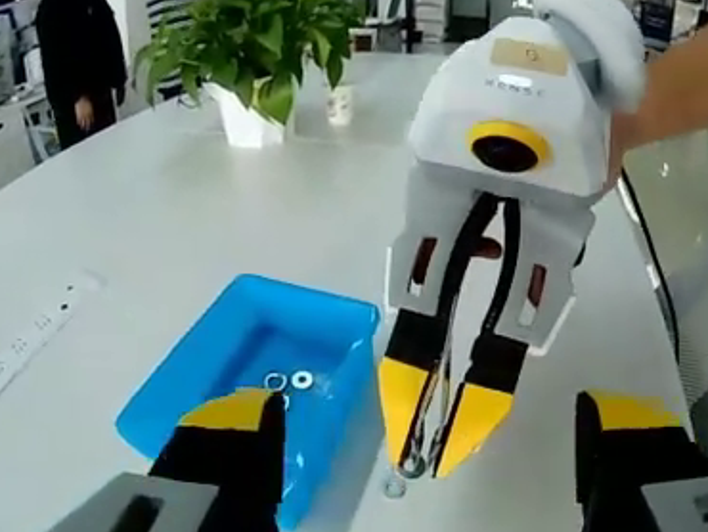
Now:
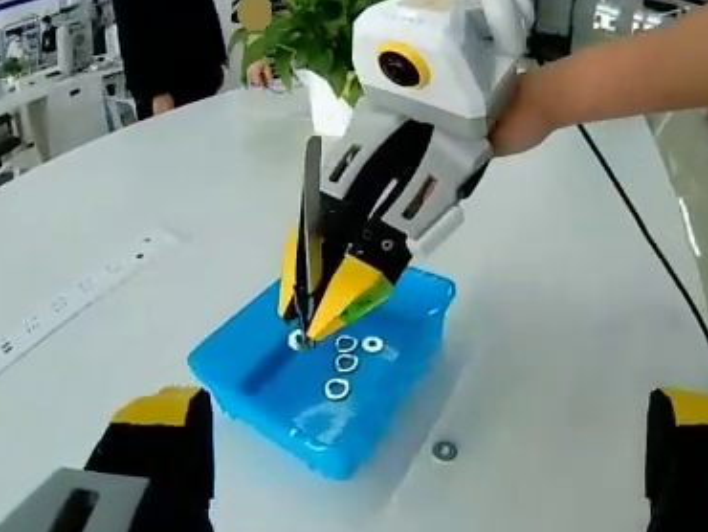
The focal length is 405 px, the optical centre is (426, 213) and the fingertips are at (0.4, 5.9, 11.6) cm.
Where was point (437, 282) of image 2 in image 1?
[359, 307]
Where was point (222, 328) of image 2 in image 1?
[149, 380]
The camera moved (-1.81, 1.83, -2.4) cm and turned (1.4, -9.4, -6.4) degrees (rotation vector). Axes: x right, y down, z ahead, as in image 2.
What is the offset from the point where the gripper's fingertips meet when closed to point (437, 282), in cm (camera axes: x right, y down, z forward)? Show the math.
In image 1: (359, 307)
Lens distortion: too large to triangulate
Depth ≈ 30.1 cm
Right of the camera = (x - centre x) · depth / focal length = (437 - 426) · 30.1 / 405 = 0.8 cm
Down from the camera = (y - centre y) · depth / focal length = (282 - 213) · 30.1 / 405 = 5.1 cm
Offset = (right, down, depth) - fingertips = (0.8, 5.1, 30.1) - (0.4, 5.9, 11.6) = (0.4, -0.8, 18.5) cm
Is that point where the fingertips would close? no
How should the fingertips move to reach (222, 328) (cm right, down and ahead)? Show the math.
In image 1: (149, 380)
Lens distortion: too large to triangulate
Depth ≈ 23.8 cm
Right of the camera ≈ -13.6 cm
Down from the camera ≈ 7.6 cm
Offset = (right, down, depth) - fingertips = (-13.6, 7.6, 23.8) - (0.4, 5.9, 11.6) = (-14.0, 1.7, 12.2) cm
Is that point where the fingertips would close? no
